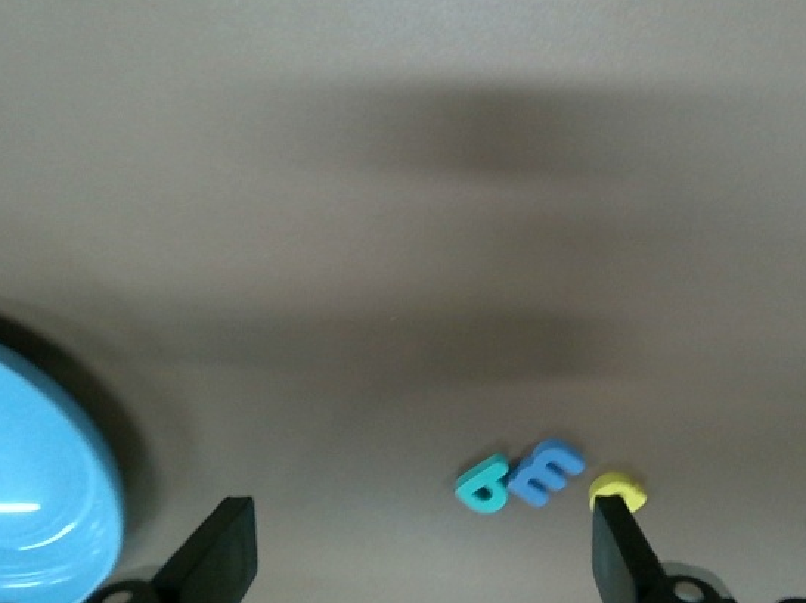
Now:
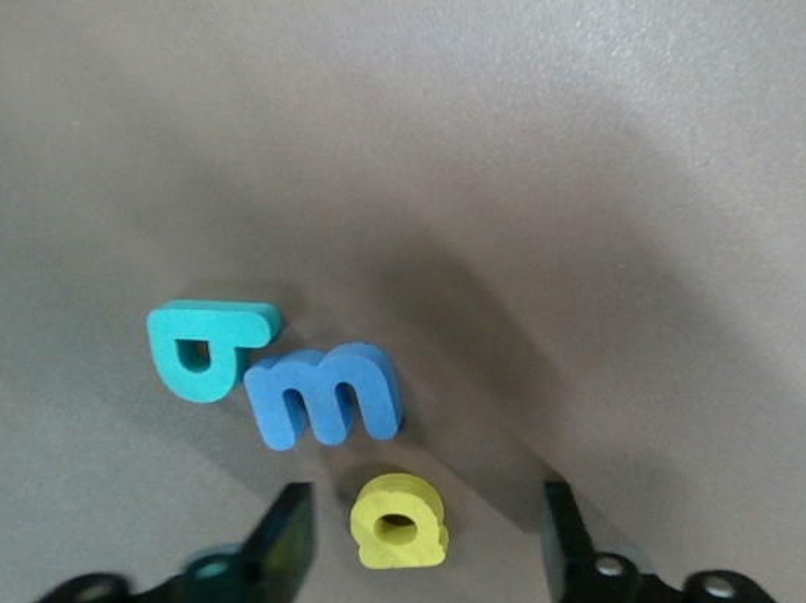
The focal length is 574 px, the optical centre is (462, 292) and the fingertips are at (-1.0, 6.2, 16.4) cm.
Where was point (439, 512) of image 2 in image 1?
[628, 481]
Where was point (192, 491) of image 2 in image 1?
[519, 542]
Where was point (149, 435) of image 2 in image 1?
[487, 534]
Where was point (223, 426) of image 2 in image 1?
[513, 511]
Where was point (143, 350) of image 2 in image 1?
[460, 504]
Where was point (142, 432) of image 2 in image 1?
[483, 535]
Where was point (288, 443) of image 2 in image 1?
[544, 500]
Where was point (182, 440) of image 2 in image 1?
[501, 527]
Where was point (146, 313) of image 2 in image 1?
[453, 491]
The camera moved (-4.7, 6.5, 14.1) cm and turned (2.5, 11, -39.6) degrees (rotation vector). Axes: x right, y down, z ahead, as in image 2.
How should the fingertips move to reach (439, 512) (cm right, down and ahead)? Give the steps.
Same point in image 1: (628, 481)
Lens distortion: small
Corrected for the turn = (628, 481) rotated by (-2.5, -11, 39.6) degrees = (358, 531)
Shift in x = 358 - 439 = -81 px
Pixels from centre = 358 - 462 = -104 px
Depth = (focal length · move right - pixels from centre · move ahead) / shift = (574 · (-4.7) - (-104) · 14.1) / (-81) = (-2697.8 - (-1466.4)) / (-81) = -1231.4 / (-81) = 15.2 cm
Right of the camera = (x - centre x) · depth / focal length = (439 - 462) · 15.2 / 574 = -0.6 cm
Down from the camera = (y - centre y) · depth / focal length = (512 - 292) · 15.2 / 574 = 5.8 cm
Offset = (right, down, depth) - fingertips = (-0.6, 5.8, 15.2) - (-1.0, 6.2, 16.4) = (0.4, -0.4, -1.2) cm
Between the fingers? yes
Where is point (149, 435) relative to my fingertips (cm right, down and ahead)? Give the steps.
Same point in image 1: (487, 534)
Lens distortion: small
Corrected for the turn = (487, 534) rotated by (-2.5, -11, 39.6) degrees = (205, 492)
Shift in y = 492 - 435 = 57 px
Pixels from centre = 492 - 292 = 200 px
Depth = (focal length · move down - pixels from centre · move ahead) / shift = (574 · 6.5 - 200 · 14.1) / 57 = (3731 - 2820) / 57 = 911 / 57 = 16.0 cm
Right of the camera = (x - centre x) · depth / focal length = (149 - 462) · 16.0 / 574 = -8.7 cm
Down from the camera = (y - centre y) · depth / focal length = (435 - 292) · 16.0 / 574 = 4.0 cm
Offset = (right, down, depth) - fingertips = (-8.7, 4.0, 16.0) - (-1.0, 6.2, 16.4) = (-7.7, -2.2, -0.4) cm
Between the fingers? no
